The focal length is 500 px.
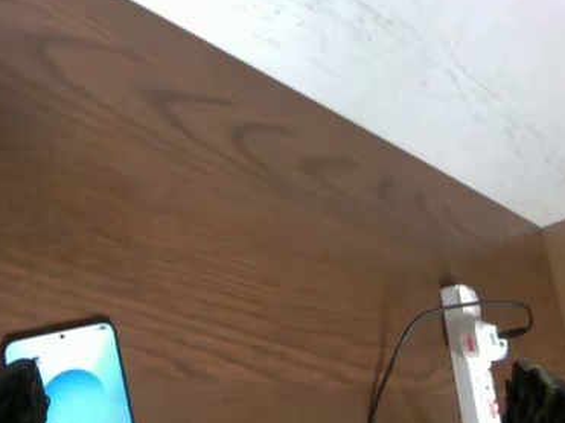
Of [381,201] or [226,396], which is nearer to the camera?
[226,396]

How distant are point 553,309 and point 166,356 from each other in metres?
0.833

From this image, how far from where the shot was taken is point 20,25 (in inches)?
15.67

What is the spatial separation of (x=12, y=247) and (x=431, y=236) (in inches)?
22.12

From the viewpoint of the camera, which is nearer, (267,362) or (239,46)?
(267,362)

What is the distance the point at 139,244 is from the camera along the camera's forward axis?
1.318 ft

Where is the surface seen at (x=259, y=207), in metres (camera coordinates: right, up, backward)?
(-0.024, 0.004, -0.509)

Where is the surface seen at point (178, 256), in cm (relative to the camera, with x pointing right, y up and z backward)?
(-8.9, -3.9, -42.4)

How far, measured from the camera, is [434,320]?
0.656 m

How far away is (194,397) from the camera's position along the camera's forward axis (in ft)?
1.271

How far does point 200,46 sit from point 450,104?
340 millimetres

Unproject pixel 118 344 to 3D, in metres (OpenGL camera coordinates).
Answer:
(-0.119, -0.096, -0.355)

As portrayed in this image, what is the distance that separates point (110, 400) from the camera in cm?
33.4

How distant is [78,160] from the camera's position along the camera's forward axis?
15.37 inches

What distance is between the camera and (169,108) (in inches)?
18.61

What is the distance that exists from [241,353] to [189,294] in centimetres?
7.1

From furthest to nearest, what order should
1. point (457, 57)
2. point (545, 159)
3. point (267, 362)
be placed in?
point (545, 159) → point (457, 57) → point (267, 362)

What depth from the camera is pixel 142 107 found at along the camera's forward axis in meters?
0.452

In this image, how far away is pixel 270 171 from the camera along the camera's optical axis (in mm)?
538

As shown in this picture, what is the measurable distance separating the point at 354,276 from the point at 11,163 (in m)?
0.371

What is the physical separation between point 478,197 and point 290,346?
569 mm

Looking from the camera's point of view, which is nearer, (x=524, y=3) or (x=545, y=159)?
(x=524, y=3)

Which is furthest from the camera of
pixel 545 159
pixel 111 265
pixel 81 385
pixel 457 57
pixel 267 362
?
pixel 545 159
